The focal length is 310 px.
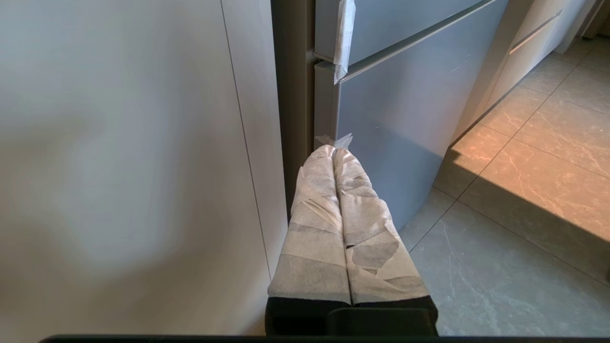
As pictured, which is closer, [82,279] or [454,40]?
[82,279]

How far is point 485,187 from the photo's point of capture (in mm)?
1320

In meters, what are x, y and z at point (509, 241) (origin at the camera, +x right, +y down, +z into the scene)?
(0.764, 0.247, 1.134)

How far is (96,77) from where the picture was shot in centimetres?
27.1

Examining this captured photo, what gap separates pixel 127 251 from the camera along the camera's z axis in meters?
0.40

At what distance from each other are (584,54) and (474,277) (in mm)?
2126

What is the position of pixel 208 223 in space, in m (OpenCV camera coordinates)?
(-0.144, 0.075, 0.483)

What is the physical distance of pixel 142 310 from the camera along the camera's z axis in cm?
47.7

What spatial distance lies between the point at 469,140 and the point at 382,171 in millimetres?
1090

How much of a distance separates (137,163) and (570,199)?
62.39 inches

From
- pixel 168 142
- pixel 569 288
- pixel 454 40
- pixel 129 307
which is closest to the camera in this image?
pixel 168 142

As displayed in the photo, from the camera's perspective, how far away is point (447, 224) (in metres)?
1.19

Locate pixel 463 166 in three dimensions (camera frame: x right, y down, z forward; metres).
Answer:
(0.737, -0.039, 1.409)

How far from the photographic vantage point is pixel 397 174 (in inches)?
30.19

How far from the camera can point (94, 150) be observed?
30.3 centimetres

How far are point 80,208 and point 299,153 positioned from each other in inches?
12.82

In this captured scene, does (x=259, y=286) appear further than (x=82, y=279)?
Yes

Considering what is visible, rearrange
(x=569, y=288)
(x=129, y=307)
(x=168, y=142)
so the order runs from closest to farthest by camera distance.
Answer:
(x=168, y=142), (x=129, y=307), (x=569, y=288)

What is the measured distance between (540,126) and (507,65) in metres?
0.46

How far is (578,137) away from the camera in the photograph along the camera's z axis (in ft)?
5.05

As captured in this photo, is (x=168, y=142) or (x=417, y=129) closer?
(x=168, y=142)

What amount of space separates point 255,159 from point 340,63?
0.19 metres

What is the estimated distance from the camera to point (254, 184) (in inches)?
20.26
